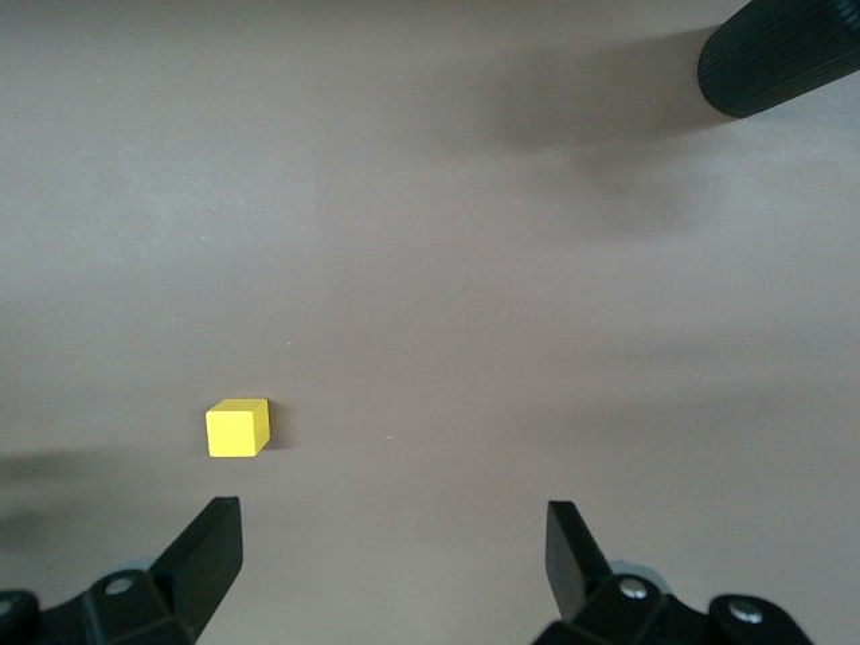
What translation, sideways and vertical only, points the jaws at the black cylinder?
0.277 meters right, 0.241 meters up.

